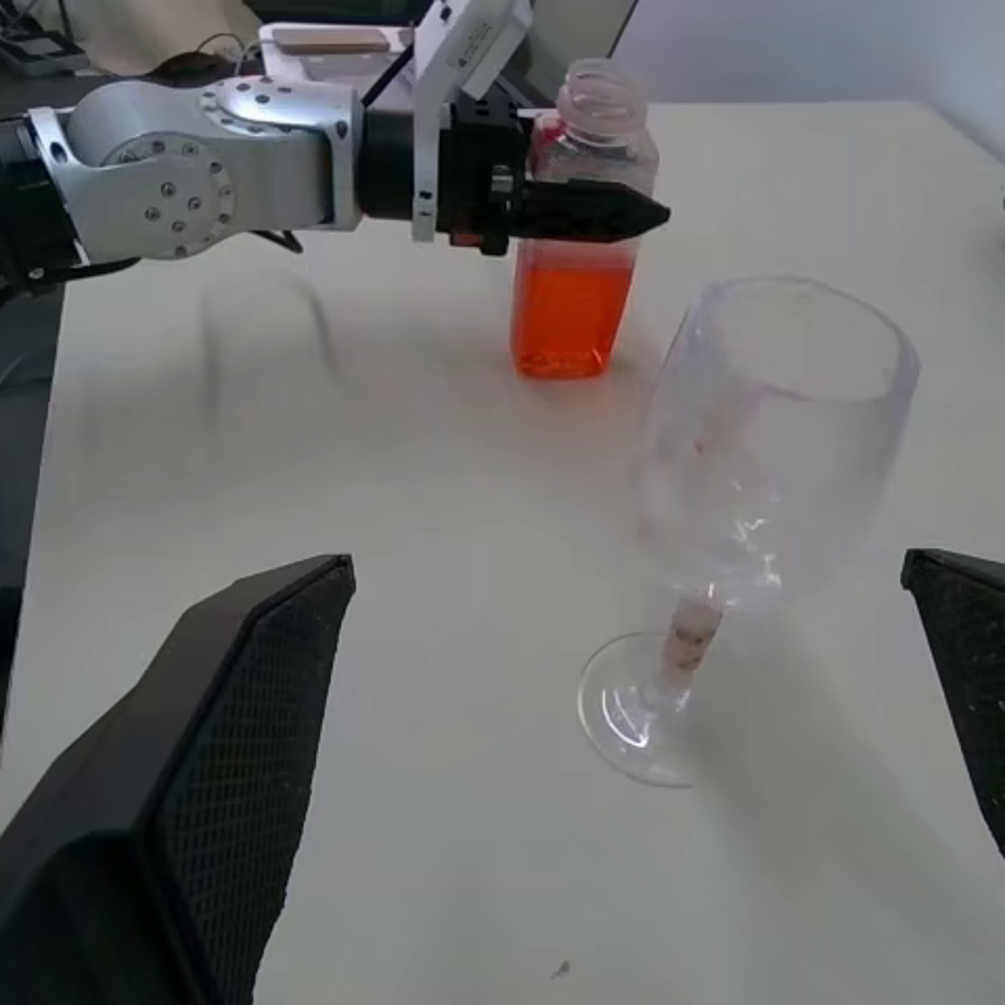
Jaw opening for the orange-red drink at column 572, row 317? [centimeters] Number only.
5.8
